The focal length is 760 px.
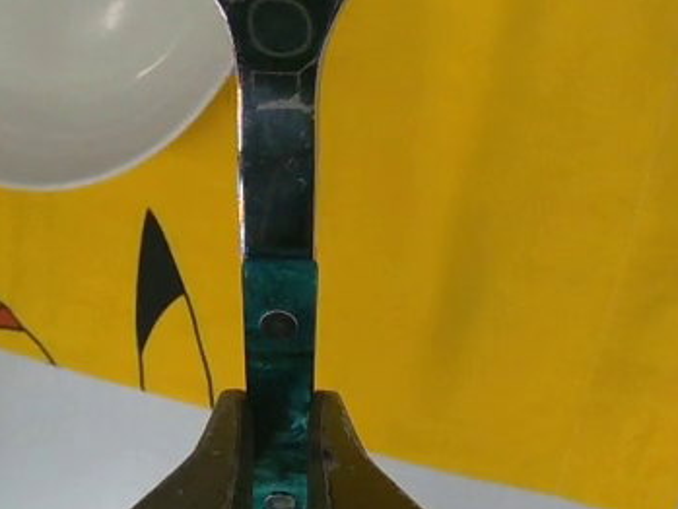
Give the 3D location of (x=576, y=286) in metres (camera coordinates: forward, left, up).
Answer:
(0.265, -0.081, -0.011)

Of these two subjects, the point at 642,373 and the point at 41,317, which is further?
the point at 41,317

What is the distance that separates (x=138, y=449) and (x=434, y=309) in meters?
0.15

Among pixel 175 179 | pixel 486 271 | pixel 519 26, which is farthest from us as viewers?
pixel 175 179

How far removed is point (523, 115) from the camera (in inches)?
10.10

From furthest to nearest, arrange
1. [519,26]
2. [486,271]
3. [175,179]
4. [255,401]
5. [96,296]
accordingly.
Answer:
[96,296] → [175,179] → [486,271] → [519,26] → [255,401]

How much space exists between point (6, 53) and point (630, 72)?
22.8 centimetres

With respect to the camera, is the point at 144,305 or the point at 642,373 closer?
the point at 642,373

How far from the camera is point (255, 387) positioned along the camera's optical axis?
127mm

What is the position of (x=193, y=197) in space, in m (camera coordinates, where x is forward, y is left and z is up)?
(0.294, 0.056, 0.022)

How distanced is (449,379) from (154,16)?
172mm

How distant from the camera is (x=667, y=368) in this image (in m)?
0.26

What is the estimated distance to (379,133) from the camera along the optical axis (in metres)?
0.27

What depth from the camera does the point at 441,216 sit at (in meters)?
0.27

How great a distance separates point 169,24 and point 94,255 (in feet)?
0.33

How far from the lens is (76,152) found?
11.29 inches

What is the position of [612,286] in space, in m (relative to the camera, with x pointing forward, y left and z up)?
(0.262, -0.093, -0.011)

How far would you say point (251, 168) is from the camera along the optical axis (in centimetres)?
11.1

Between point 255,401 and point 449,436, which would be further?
point 449,436

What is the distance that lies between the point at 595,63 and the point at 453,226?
0.07 metres

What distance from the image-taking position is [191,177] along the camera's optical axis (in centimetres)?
29.2

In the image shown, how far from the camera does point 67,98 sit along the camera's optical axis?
0.29 meters

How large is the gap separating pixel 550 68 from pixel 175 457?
21.7cm
